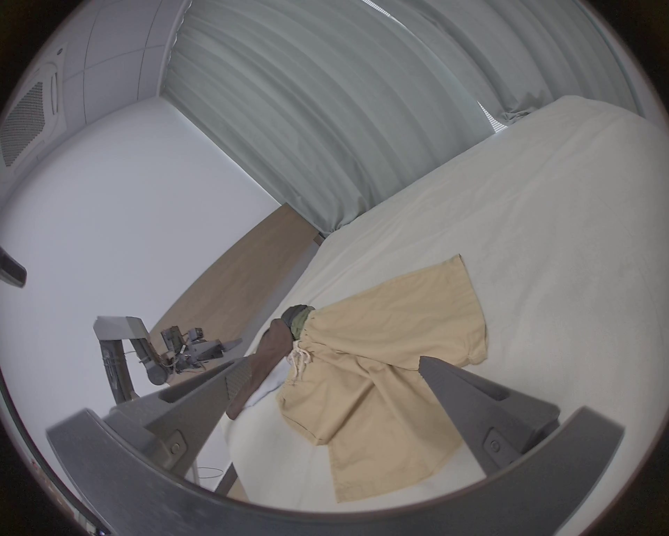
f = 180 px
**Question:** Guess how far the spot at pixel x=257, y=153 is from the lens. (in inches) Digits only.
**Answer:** 48.0

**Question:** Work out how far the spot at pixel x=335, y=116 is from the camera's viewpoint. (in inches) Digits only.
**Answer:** 34.6

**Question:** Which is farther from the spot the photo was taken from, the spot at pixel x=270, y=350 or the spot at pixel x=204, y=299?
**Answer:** spot at pixel x=204, y=299

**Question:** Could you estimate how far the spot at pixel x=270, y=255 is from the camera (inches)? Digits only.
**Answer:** 48.5

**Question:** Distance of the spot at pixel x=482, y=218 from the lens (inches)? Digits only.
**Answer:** 13.7

